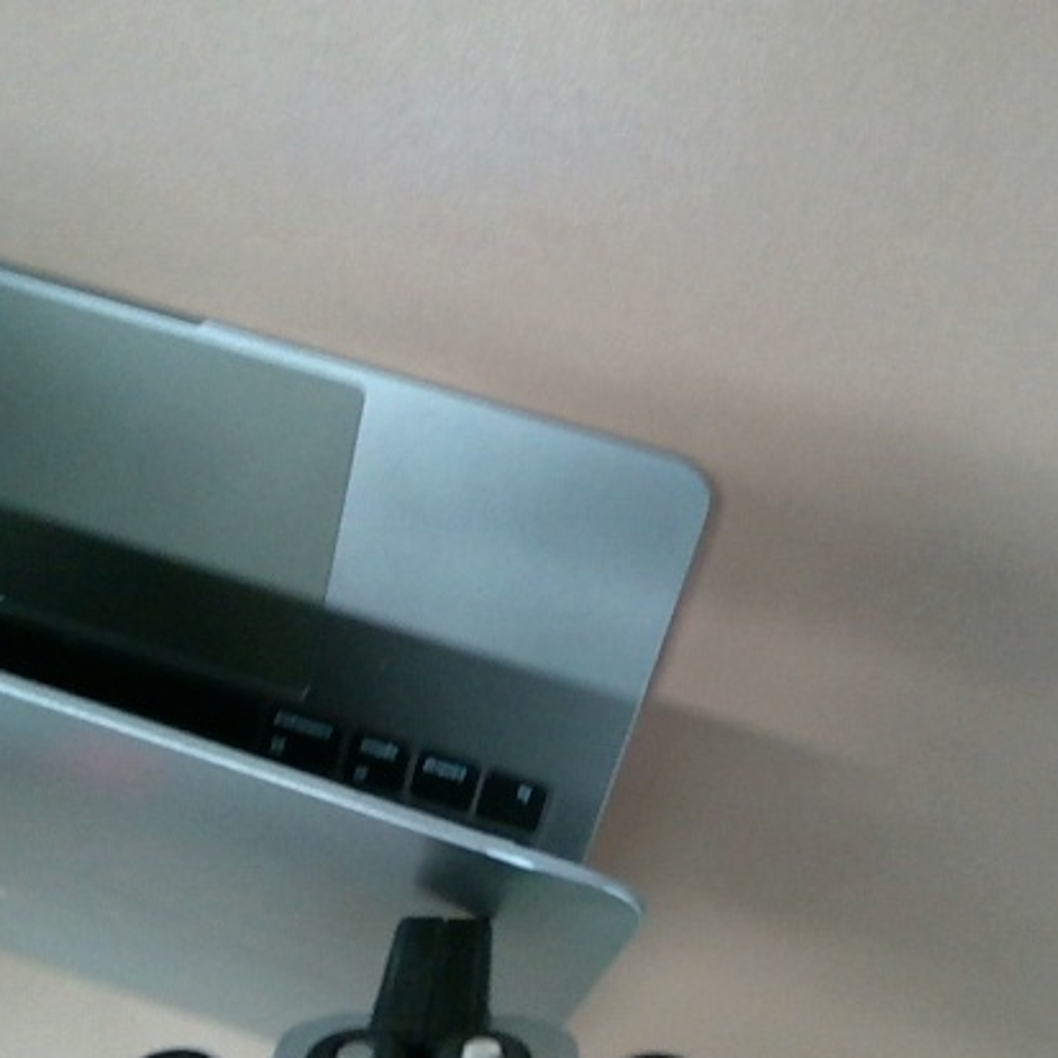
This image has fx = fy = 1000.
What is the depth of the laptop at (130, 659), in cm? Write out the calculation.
Actual size ~ 16.0 cm
Opposite edges: (44, 956), (227, 326)
Apparent size = sqrt((227 - 44)**2 + (956 - 326)**2) = 656 px
Depth = focal length * actual size / apparent size = 1000 * 16.0 / 656 = 24.4 cm
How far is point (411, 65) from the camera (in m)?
0.212
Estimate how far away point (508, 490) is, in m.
0.234
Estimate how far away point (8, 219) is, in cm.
23.8
